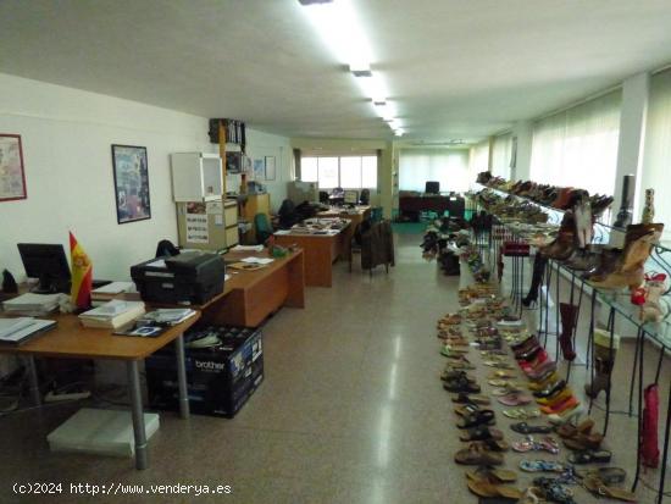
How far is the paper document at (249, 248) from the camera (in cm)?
514.8
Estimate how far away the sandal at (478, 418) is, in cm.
288.9
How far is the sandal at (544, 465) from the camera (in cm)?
244.0
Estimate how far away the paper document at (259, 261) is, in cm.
448.4
